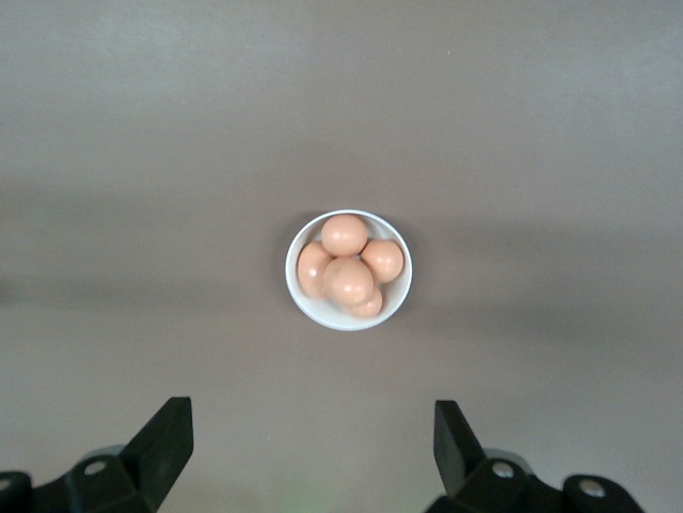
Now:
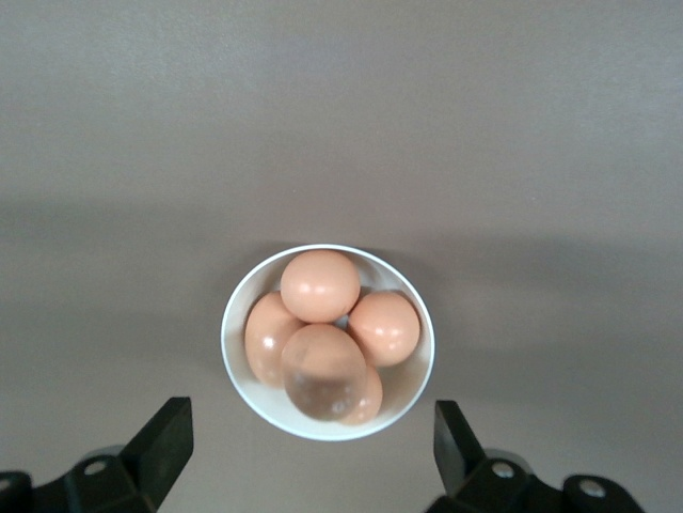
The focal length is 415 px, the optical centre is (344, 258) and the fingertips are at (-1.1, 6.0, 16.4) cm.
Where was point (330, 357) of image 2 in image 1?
[352, 273]
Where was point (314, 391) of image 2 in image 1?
[343, 292]
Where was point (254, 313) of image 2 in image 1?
[303, 255]
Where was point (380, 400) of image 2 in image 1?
[380, 304]
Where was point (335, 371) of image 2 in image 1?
[355, 280]
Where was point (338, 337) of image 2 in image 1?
[356, 263]
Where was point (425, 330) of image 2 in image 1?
[406, 261]
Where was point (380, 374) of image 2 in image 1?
[380, 288]
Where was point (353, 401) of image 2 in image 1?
[365, 301]
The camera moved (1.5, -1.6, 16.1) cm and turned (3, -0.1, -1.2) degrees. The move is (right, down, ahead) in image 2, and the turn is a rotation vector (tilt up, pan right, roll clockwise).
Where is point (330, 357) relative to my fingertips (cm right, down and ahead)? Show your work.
In image 1: (352, 273)
Lens distortion: small
With the camera's turn undone = (352, 273) rotated by (-3, 0.1, 1.2) degrees = (352, 295)
Parallax in y = 295 - 357 = -62 px
Pixels from centre = 295 - 258 = 37 px
Depth = (focal length × move down - pixels from centre × move ahead) / parallax = (415 × (-1.6) - 37 × 16.1) / (-62) = (-664 - 595.7) / (-62) = -1259.7 / (-62) = 20.3 cm
Right of the camera = (x - centre x) × depth / focal length = (330 - 344) × 20.3 / 415 = -0.7 cm
Down from the camera = (y - centre y) × depth / focal length = (357 - 258) × 20.3 / 415 = 4.8 cm
Offset = (right, down, depth) - fingertips = (-0.7, 4.8, 20.3) - (-1.1, 6.0, 16.4) = (0.4, -1.2, 3.9) cm
Between the fingers? no
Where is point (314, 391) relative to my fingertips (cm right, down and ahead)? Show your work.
In image 1: (343, 292)
Lens distortion: small
With the camera's turn undone = (343, 292) rotated by (-3, 0.1, 1.2) degrees = (343, 314)
Parallax in y = 314 - 391 = -77 px
Pixels from centre = 314 - 258 = 56 px
Depth = (focal length × move down - pixels from centre × move ahead) / parallax = (415 × (-1.6) - 56 × 16.1) / (-77) = (-664 - 901.6) / (-77) = -1565.6 / (-77) = 20.3 cm
Right of the camera = (x - centre x) × depth / focal length = (314 - 344) × 20.3 / 415 = -1.5 cm
Down from the camera = (y - centre y) × depth / focal length = (391 - 258) × 20.3 / 415 = 6.5 cm
Offset = (right, down, depth) - fingertips = (-1.5, 6.5, 20.3) - (-1.1, 6.0, 16.4) = (-0.4, 0.5, 3.9) cm
Between the fingers? no
